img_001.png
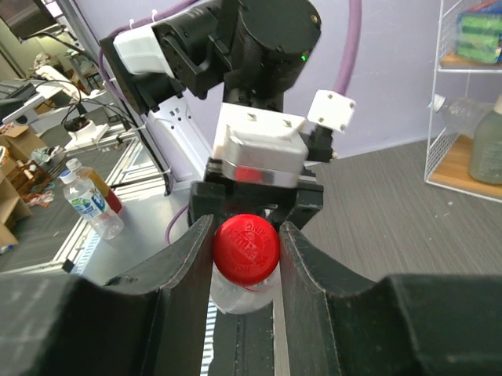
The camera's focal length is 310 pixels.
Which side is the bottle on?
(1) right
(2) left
2
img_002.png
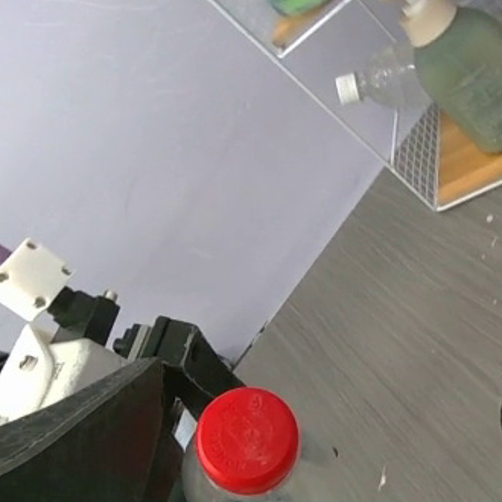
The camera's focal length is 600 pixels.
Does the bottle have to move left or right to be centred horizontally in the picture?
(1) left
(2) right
1
